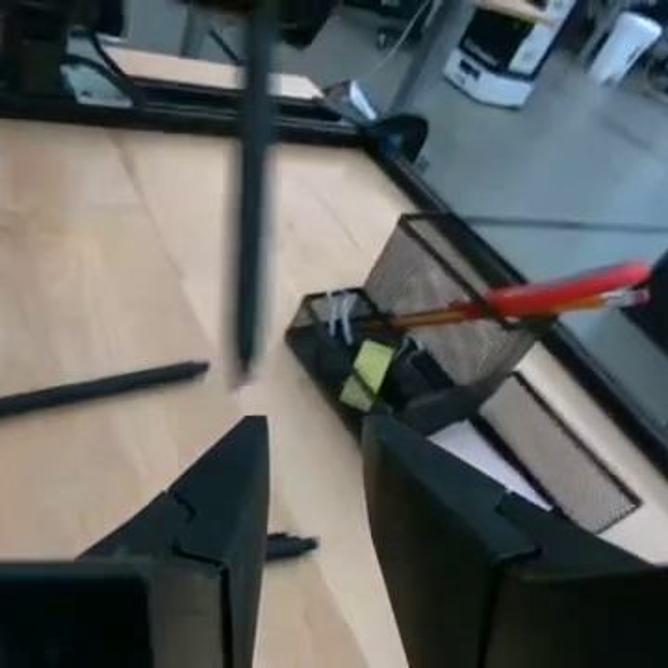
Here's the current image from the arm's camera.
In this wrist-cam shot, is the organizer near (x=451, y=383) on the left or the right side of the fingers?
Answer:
right
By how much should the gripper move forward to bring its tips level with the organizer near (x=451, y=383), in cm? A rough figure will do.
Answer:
25
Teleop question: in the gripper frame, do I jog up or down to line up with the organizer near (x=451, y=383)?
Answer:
down
